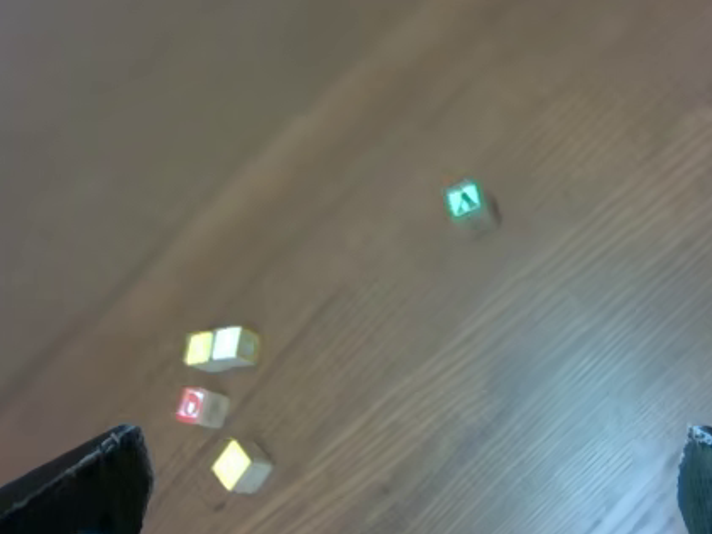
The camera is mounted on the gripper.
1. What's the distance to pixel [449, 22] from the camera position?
~23.1 inches.
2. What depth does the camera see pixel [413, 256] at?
~19.1 inches.
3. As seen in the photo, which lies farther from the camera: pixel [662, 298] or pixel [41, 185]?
Pixel [41, 185].
